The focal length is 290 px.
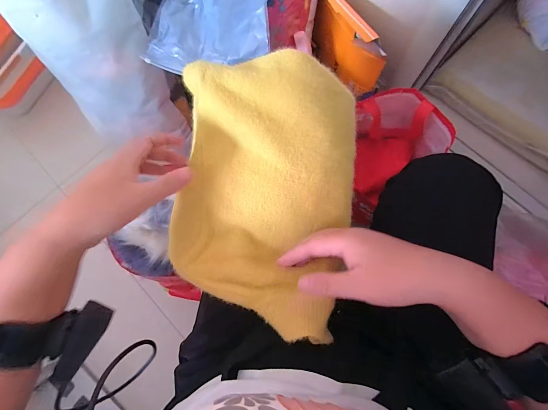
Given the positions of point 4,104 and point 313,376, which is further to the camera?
point 4,104

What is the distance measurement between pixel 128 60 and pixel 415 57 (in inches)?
23.47

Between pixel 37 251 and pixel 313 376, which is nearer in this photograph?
pixel 37 251

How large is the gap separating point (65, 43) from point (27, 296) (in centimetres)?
50.7

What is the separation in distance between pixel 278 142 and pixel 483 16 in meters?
0.812

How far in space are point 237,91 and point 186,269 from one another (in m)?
0.211

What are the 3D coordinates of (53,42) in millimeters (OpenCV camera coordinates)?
(-403, -297, 523)

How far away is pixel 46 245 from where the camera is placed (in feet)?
0.789

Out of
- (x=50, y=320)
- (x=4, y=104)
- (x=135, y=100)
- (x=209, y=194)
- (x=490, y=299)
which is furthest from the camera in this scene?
(x=4, y=104)

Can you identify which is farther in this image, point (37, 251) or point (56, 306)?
point (56, 306)

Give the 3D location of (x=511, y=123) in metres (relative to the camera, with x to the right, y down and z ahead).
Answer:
(0.557, -0.192, 0.668)

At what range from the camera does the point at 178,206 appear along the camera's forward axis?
355mm

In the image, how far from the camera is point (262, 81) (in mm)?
308

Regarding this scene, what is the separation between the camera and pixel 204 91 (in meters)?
0.318

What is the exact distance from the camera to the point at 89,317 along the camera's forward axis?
0.902 ft

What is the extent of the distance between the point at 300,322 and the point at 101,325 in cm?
19.9

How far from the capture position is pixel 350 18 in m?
0.540

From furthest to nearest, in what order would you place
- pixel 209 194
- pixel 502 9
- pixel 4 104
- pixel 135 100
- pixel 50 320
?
1. pixel 4 104
2. pixel 502 9
3. pixel 135 100
4. pixel 209 194
5. pixel 50 320

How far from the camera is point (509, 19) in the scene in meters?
0.724

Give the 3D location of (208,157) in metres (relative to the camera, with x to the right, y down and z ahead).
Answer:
(-0.078, -0.056, 0.341)

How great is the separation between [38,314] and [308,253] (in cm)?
24.6

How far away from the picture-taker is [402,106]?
0.563 meters

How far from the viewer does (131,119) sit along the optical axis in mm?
665
